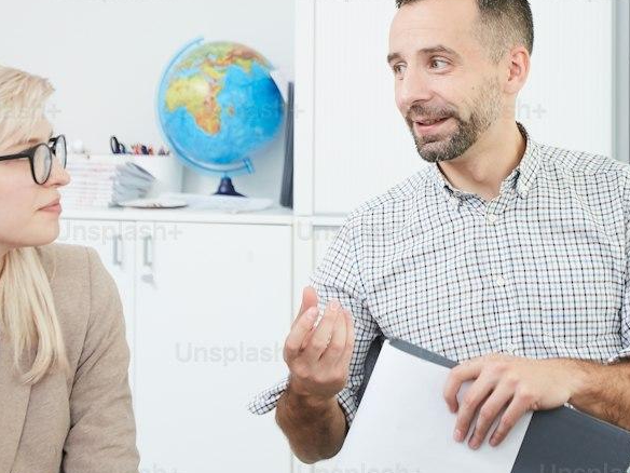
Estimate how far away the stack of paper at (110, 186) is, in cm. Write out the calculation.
Endpoints: (68, 183), (156, 184)
True size: about 25.4 cm
Size in the image = sqrt((156 - 68)^2 + (184 - 183)^2) = 88 px
Focal length: about 1320 px
Distance = focal length * true size / size in the image = 1320 * 25.4 / 88 = 381.0 cm
